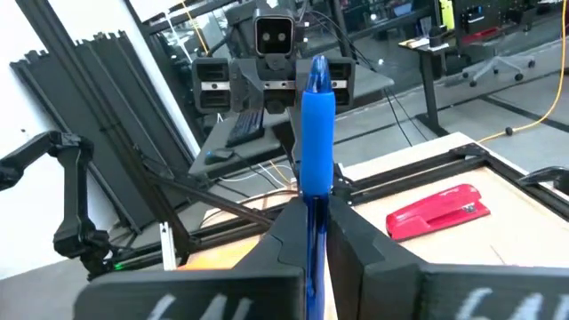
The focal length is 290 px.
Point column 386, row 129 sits 2.922 metres from the camera.
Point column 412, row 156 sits 0.748 metres from the camera.
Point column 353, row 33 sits 3.327 metres from the camera.
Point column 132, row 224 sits 2.779 metres from the camera.
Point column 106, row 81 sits 2.739 metres from the camera.
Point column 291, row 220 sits 0.083 metres from the camera.
